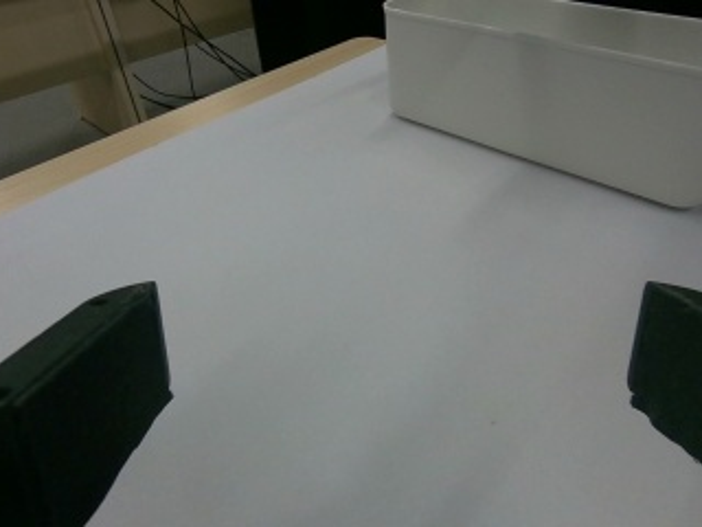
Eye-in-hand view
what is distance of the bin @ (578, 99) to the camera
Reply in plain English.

From the viewpoint of this photo, the bin @ (578, 99) is 12.6in away.

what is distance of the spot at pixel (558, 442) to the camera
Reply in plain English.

From the viewpoint of this photo, the spot at pixel (558, 442) is 8.1in away.

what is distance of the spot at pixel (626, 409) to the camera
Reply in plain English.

From the viewpoint of this photo, the spot at pixel (626, 409) is 8.5in away.

